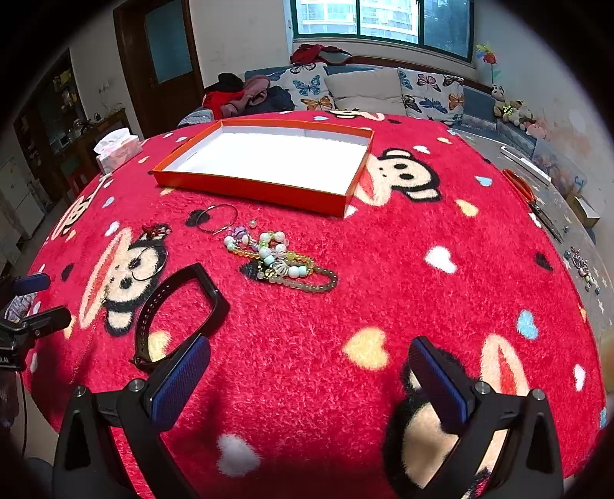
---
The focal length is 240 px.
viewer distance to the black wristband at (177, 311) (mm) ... 173
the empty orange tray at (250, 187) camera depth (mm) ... 247
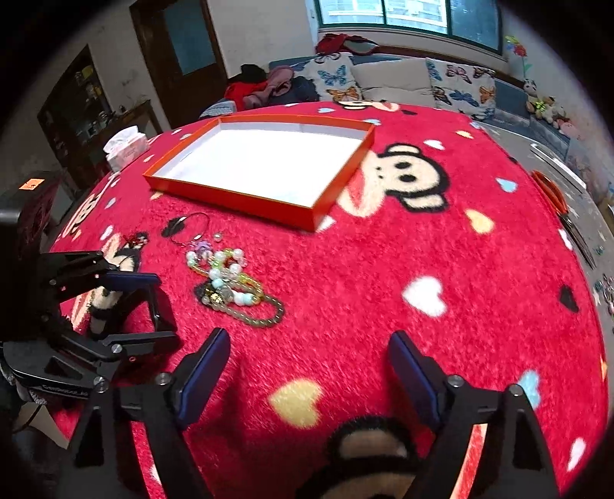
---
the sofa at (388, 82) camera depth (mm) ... 1229
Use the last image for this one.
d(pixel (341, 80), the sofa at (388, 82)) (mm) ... 337
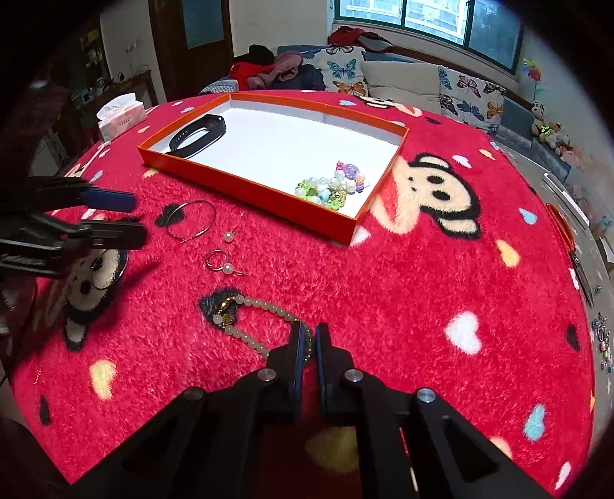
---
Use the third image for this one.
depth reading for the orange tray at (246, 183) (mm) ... 174
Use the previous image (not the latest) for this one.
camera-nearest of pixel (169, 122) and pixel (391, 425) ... pixel (391, 425)
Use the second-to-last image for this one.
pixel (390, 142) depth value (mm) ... 279
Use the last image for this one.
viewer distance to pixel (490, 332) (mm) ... 125
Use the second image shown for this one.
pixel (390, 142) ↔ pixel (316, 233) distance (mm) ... 194
